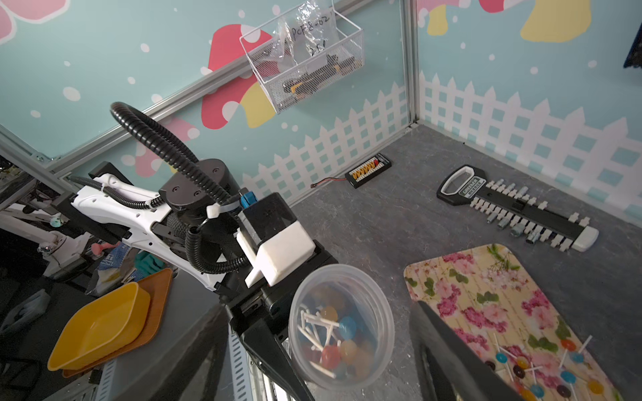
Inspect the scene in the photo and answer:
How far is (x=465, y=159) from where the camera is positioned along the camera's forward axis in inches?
25.94

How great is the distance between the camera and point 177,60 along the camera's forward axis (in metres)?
0.53

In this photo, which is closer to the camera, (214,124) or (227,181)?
(227,181)

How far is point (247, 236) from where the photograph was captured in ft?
0.48

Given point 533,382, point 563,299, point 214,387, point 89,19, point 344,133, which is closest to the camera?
point 214,387

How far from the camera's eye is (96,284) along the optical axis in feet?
2.72

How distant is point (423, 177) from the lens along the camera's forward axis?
669mm

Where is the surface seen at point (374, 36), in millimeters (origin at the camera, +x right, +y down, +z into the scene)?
(180, -450, 686)

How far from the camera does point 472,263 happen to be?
0.47 metres

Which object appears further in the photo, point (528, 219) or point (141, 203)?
point (528, 219)

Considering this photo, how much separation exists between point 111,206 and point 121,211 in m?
0.02

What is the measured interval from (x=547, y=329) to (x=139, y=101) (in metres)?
0.93

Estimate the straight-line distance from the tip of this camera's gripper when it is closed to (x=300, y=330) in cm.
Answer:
3.4

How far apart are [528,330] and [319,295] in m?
0.46

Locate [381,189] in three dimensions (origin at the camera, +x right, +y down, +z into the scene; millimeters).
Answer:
(202, -15, 697)

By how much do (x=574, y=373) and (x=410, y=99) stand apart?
77.8 centimetres

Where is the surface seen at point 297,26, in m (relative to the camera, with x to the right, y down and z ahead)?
(-0.044, -0.375, 0.539)

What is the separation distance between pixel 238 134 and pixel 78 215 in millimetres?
402

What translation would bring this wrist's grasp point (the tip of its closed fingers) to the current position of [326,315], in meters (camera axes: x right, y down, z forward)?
(0.005, 0.014, 0.033)

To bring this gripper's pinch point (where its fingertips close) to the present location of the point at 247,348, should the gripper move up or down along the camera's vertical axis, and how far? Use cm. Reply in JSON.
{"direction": "down", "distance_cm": 5.3}

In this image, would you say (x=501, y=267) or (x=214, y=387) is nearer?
(x=214, y=387)

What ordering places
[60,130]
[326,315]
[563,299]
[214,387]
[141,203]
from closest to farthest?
[214,387] < [326,315] < [141,203] < [563,299] < [60,130]

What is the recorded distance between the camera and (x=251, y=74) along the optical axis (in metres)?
0.60

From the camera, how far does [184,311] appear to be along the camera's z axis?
65.1 cm

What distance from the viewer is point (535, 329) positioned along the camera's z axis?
377 millimetres

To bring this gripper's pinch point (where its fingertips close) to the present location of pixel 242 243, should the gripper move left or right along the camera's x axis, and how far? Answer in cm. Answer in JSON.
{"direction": "left", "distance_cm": 5.4}

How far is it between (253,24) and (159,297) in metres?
0.79
